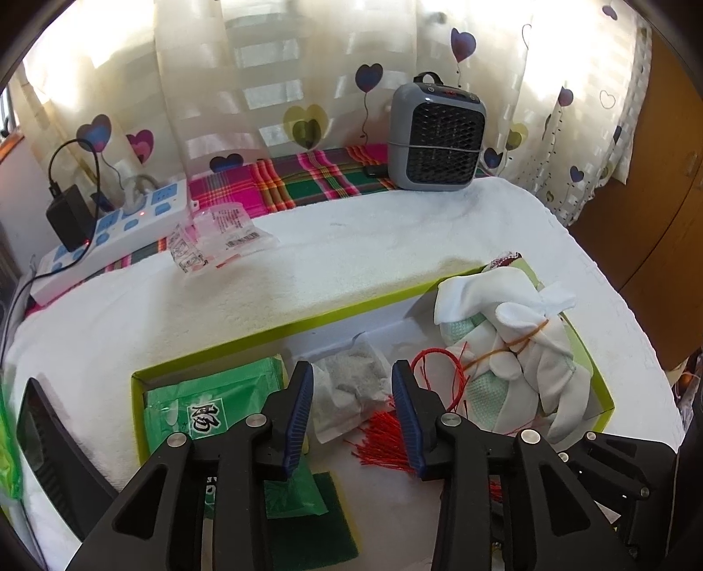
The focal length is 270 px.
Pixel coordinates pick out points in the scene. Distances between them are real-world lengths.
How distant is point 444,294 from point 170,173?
0.359 meters

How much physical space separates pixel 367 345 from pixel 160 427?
0.122 m

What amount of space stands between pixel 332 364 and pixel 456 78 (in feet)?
1.550

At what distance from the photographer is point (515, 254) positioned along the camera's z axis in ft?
0.527

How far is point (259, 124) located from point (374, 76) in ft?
0.529

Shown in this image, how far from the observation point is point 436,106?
0.708 ft

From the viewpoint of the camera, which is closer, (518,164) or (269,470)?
(269,470)

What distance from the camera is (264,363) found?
11.7 cm

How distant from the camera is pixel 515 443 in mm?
64

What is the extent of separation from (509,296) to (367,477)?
0.122 m

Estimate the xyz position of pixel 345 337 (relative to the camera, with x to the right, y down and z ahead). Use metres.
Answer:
(-0.003, 0.023, 0.159)

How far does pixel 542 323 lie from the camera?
0.376 ft

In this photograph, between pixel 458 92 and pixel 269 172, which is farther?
pixel 269 172

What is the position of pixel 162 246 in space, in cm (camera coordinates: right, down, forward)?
(-19.0, -5.3, 22.3)

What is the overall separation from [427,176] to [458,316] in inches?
7.93

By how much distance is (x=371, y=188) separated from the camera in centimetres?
30.2

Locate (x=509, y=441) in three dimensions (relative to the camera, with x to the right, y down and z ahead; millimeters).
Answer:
(51, 46, 68)

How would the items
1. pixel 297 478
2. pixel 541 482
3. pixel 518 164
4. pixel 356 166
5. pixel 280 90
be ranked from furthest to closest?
pixel 518 164, pixel 356 166, pixel 280 90, pixel 297 478, pixel 541 482

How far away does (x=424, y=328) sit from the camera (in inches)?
6.82

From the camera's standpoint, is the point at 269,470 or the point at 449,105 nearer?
the point at 269,470

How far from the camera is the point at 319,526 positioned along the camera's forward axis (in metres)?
0.082

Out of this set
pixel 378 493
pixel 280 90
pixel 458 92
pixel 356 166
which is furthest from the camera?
pixel 356 166

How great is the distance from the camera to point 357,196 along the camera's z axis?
0.278 metres
